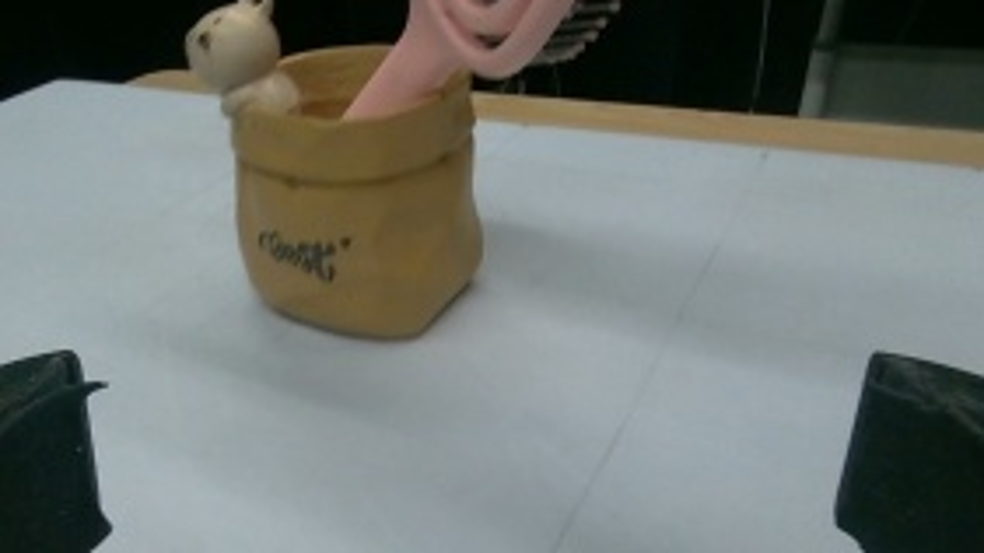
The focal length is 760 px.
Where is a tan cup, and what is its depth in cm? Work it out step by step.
Position in the image: (358, 222)
Endpoints: (240, 201), (471, 184)
Span in the image = sqrt((471 - 240)**2 + (201 - 184)**2) = 232 px
True span ~ 7.5 cm
Depth = focal length * true span / span in the image = 760 * 7.5 / 232 = 24.6 cm
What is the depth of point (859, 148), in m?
0.38
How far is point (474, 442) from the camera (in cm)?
21.1
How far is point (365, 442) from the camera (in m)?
0.22
